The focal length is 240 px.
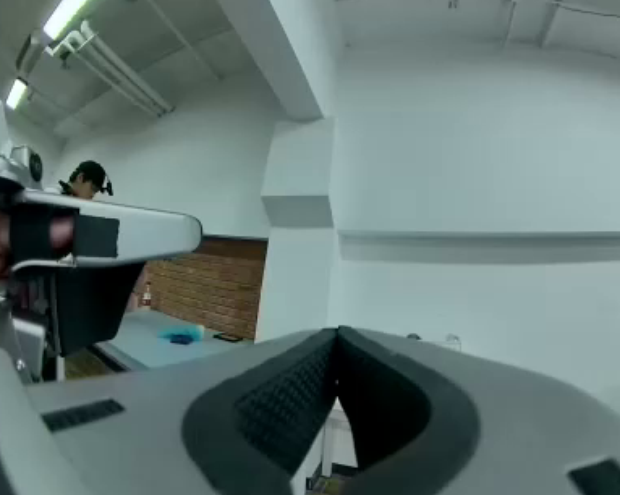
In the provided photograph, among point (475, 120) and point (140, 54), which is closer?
point (475, 120)

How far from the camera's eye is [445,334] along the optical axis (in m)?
1.149

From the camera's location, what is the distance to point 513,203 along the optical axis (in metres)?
0.992

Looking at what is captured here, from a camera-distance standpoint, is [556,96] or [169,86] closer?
[556,96]

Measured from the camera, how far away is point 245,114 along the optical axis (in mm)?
1816

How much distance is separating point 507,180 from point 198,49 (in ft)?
8.828

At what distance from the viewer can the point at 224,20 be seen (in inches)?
58.03

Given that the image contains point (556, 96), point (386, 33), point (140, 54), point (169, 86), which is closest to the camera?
point (556, 96)

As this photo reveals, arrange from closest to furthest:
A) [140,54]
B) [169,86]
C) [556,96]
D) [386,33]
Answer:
[556,96] → [386,33] → [140,54] → [169,86]

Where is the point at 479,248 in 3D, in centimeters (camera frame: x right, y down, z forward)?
(92.4, 2.8, 115.9)

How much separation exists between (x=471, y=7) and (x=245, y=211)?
7.108 feet

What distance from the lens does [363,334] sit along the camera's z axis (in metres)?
0.102

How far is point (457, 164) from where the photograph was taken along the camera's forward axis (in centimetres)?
113.7

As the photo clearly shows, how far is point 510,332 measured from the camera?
1022 mm

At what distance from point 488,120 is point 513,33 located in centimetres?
95.7

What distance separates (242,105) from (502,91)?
2005 mm

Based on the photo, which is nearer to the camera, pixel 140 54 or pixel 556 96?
pixel 556 96

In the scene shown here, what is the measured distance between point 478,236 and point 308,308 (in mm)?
991

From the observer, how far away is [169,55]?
1.830 metres

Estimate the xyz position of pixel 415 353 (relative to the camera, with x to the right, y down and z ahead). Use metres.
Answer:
(0.037, 0.040, 0.083)

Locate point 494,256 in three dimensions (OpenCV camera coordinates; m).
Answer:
(0.995, 0.076, 1.122)

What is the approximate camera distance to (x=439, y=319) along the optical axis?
3.858 feet

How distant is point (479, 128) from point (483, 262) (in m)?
0.787
